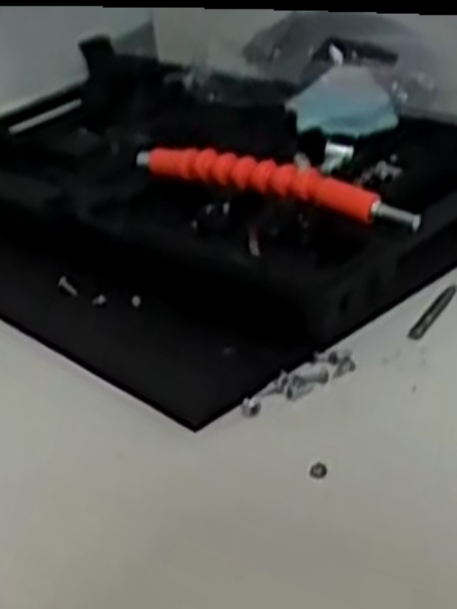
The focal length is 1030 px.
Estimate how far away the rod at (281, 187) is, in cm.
52.9
